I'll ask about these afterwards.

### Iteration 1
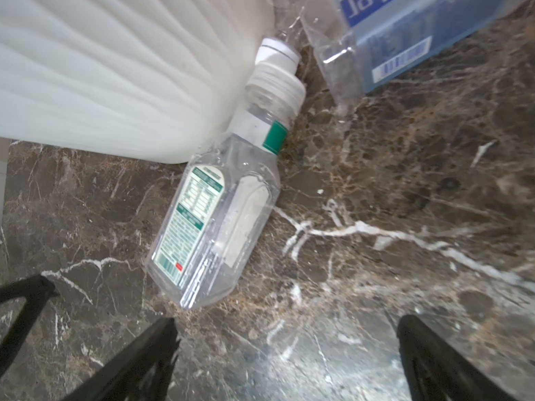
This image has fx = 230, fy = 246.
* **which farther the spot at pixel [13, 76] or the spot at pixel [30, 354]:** The spot at pixel [30, 354].

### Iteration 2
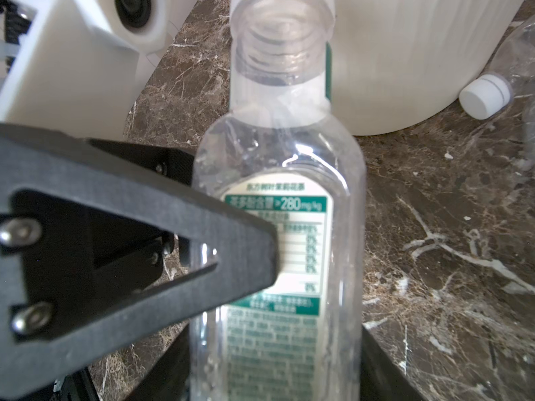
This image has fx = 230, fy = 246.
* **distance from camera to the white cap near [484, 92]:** 182 millimeters.
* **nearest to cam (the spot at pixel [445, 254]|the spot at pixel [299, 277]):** The spot at pixel [299, 277].

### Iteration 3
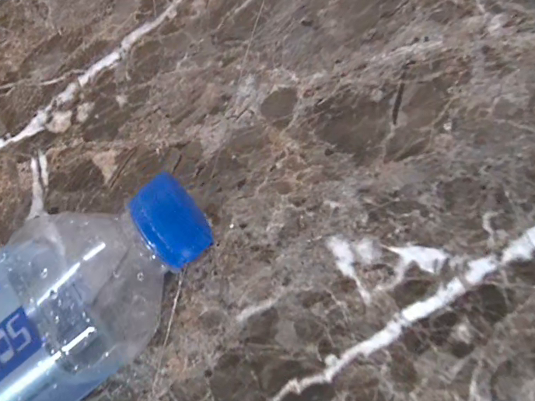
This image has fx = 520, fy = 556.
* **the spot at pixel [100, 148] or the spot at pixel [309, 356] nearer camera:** The spot at pixel [309, 356].
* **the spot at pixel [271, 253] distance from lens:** 219 millimeters.
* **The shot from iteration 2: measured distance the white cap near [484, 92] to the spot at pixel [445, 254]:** 132 millimeters.
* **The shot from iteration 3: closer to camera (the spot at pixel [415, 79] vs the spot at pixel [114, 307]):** The spot at pixel [114, 307].
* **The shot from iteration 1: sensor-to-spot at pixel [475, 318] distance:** 124 millimeters.
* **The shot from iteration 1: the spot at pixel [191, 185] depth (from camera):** 161 millimeters.
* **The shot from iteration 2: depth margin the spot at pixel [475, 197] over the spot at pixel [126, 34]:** 95 millimeters.
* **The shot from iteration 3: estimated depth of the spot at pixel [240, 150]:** 230 millimeters.
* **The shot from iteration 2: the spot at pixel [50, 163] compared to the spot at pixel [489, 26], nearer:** The spot at pixel [50, 163].
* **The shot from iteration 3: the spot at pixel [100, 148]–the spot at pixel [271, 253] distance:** 96 millimeters.
